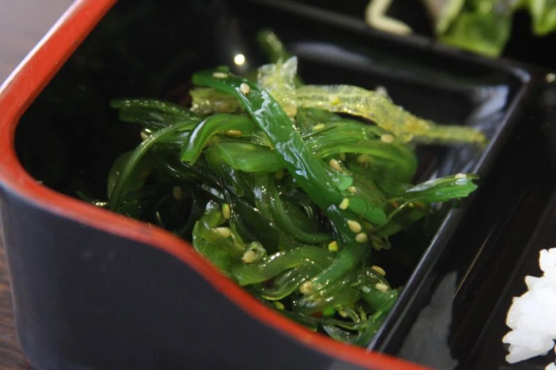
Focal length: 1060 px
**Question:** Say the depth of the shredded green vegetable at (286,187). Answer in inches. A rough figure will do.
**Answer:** 9 inches

